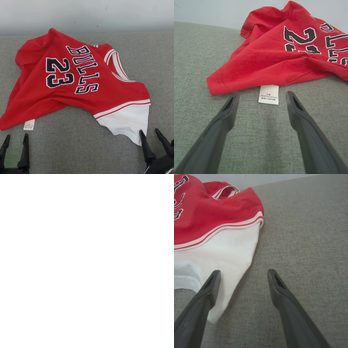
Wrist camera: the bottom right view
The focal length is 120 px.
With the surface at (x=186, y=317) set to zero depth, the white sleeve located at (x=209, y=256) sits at 2.9 in.
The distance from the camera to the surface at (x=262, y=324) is 3.6 in.
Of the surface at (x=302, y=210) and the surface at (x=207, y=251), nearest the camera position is the surface at (x=207, y=251).
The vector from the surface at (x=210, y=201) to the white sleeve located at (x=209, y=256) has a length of 3.3 in.
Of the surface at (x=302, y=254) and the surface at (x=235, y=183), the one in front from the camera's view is the surface at (x=302, y=254).
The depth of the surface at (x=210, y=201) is 6.5 in.
